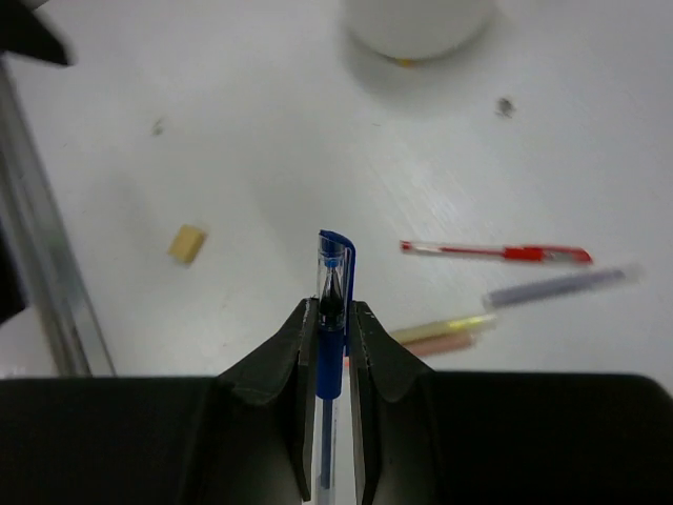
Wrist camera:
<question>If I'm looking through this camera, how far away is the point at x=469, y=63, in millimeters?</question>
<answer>approx. 384 millimeters</answer>
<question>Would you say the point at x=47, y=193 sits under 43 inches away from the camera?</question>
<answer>yep</answer>
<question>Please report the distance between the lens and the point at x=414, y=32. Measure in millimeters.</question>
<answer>approx. 391 millimeters</answer>
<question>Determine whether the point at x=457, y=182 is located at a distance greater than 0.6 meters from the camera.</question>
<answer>nope</answer>
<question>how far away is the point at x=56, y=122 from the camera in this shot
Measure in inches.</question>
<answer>approx. 18.9 inches</answer>
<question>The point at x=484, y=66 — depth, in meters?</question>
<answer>approx. 0.380 meters</answer>
